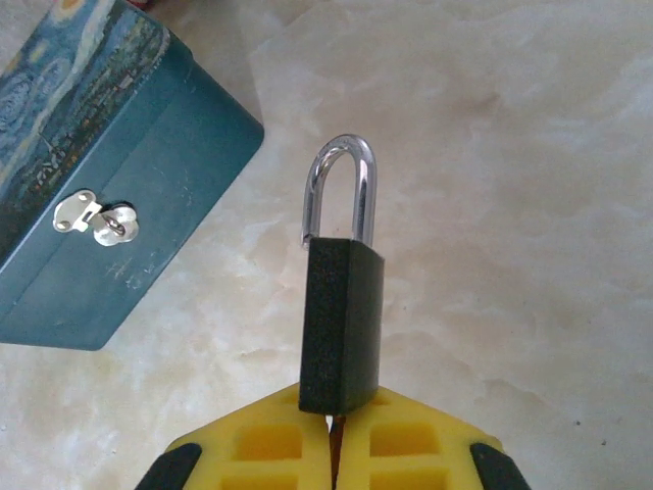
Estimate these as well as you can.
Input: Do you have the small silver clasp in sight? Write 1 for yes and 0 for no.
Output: 1
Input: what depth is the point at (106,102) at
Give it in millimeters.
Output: 168
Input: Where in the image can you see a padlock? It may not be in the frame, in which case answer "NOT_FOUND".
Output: (342,322)
